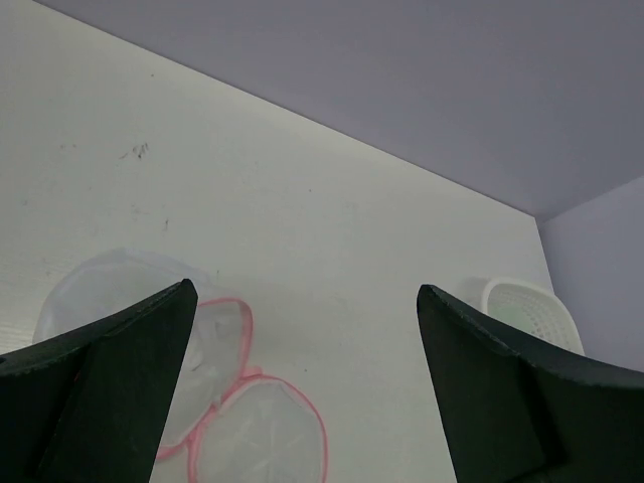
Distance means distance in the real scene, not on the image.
| straight-line distance the point at (319, 31) to the point at (210, 203) | 0.278 metres |
| deeper object, the point at (319, 31) vs the point at (324, 458) | the point at (319, 31) |
| range to the point at (252, 268) | 0.515 metres |
